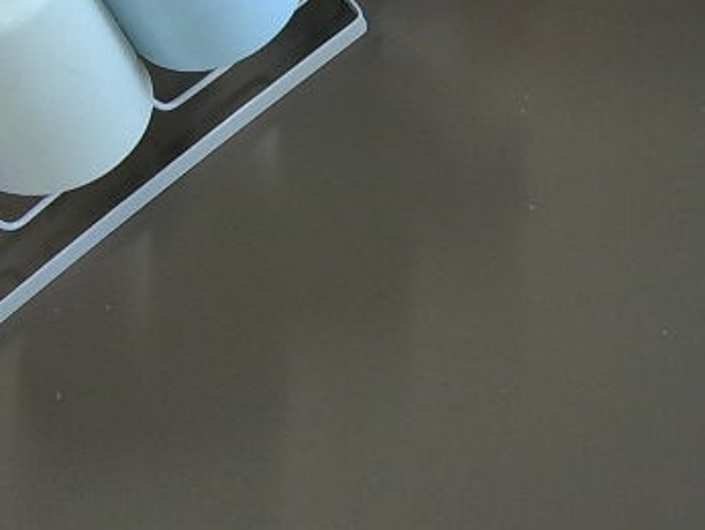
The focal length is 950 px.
Next: the surface at (514,172) or the surface at (47,21), which is closer to the camera? Answer in a sentence.
Between the surface at (514,172) and the surface at (47,21), the one more in the foreground is the surface at (47,21).
How far into the scene is the surface at (538,107), counting from the camera? Answer in a sentence.
The distance from the camera to the surface at (538,107) is 0.421 meters.
How far do you reckon the surface at (47,21) is from the surface at (398,372)? Answer in a sentence.
Between the surface at (47,21) and the surface at (398,372), the distance is 0.199 meters.
Less than 0.8 meters between the lens and the surface at (551,433)? Reply YES or NO.
YES
